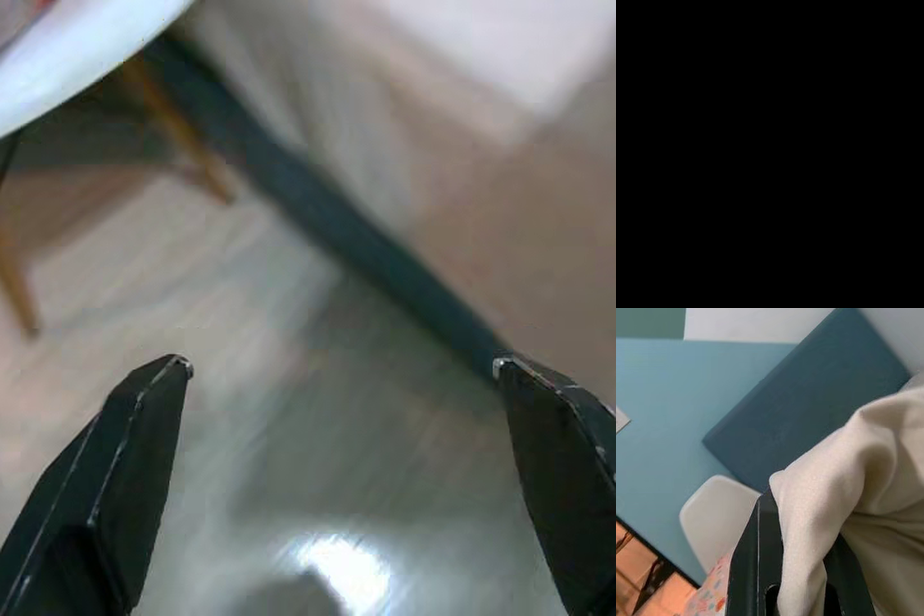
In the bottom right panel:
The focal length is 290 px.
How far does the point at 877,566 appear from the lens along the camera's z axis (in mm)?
97

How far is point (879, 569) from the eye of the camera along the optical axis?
97 mm

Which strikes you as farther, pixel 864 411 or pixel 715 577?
pixel 715 577

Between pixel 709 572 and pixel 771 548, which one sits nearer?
pixel 771 548

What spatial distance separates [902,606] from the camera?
96 millimetres

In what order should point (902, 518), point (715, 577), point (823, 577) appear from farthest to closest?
point (715, 577), point (902, 518), point (823, 577)

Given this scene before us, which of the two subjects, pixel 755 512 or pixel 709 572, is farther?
pixel 709 572

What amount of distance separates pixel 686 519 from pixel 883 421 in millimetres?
1031

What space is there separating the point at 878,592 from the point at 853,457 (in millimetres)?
52

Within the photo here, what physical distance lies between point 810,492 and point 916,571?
0.058 meters

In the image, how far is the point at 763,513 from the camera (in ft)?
0.257

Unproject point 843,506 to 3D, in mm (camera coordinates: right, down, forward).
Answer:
(18, 11, 72)

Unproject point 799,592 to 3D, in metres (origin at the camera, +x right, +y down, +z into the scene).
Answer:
(0.006, 0.028, 0.062)

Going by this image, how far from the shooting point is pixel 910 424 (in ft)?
0.279

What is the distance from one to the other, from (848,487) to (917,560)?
52 millimetres

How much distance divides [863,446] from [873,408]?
0.046ft

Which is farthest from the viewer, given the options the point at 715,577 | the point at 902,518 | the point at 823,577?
the point at 715,577

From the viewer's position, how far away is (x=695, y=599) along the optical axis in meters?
0.871

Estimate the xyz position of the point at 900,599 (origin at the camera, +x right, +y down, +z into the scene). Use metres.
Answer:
(0.043, 0.046, 0.097)

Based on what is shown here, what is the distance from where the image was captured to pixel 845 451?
0.075m

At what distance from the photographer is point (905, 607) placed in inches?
3.79

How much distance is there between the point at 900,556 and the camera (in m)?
0.100

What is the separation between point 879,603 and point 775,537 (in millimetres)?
50
